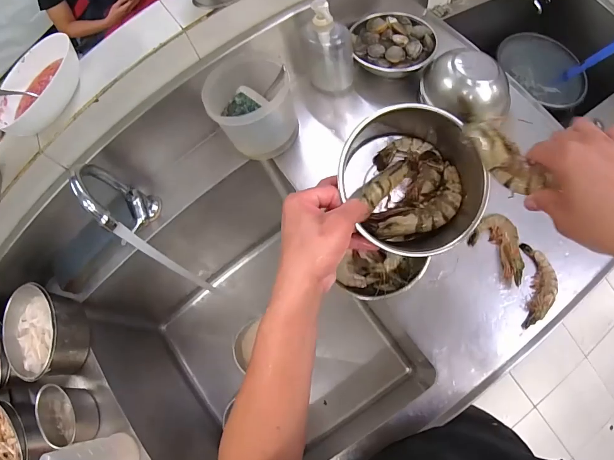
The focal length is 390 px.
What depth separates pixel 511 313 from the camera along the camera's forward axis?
1.832 ft

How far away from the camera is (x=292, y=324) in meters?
0.327

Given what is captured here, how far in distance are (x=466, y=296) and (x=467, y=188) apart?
0.219m

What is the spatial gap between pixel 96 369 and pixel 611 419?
5.906ft

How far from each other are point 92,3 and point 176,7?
1.063 meters

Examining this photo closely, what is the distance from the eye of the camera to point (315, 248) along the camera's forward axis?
329 millimetres

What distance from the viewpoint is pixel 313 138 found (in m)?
0.731

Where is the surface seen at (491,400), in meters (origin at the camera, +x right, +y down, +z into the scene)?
(0.644, 0.601, 1.174)

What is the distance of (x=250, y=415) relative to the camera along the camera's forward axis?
0.328m

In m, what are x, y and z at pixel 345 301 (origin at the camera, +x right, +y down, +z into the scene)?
(0.099, 0.187, 1.002)

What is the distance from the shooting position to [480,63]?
0.585m

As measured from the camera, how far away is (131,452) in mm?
556

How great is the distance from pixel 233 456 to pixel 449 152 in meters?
0.420

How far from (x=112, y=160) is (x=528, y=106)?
32.24 inches

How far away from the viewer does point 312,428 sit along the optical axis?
85.4cm

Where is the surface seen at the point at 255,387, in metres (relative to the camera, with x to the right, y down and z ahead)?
(-0.050, 0.141, 0.333)

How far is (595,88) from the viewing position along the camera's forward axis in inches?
34.70
